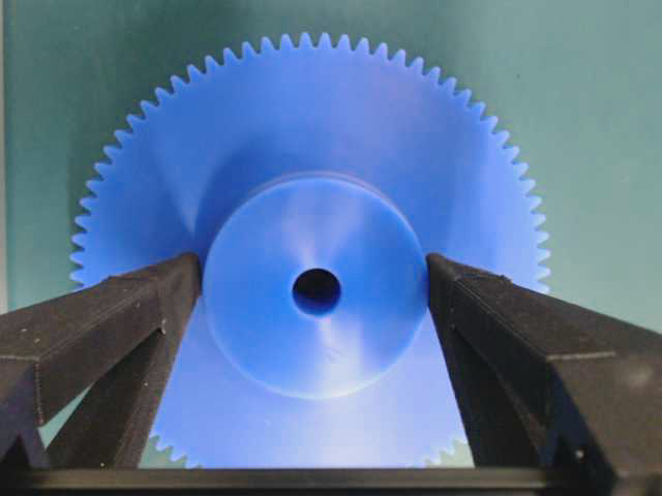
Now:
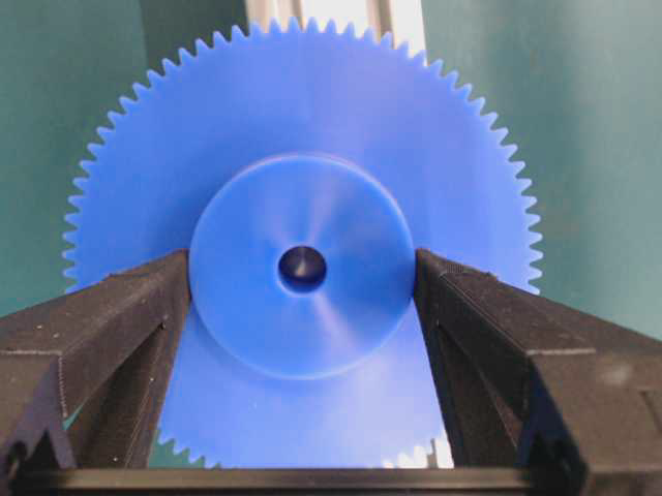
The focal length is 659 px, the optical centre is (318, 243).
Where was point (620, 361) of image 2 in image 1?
on the gripper
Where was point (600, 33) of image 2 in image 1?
out of view
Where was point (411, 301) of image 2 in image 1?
moved
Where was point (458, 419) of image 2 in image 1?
on the gripper
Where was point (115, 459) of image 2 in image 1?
on the gripper
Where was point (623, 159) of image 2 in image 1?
out of view
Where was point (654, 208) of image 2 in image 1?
out of view
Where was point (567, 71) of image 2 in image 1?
out of view
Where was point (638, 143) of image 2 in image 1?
out of view
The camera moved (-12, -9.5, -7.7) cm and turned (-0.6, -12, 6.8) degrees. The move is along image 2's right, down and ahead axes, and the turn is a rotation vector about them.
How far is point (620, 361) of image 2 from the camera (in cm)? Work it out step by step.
Same point in image 1: it moves with the camera, so can't triangulate
Estimated depth ≈ 9.5 cm
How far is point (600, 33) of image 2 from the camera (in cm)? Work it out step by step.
Same point in image 1: out of view, so can't triangulate
Estimated depth ≈ 21.8 cm
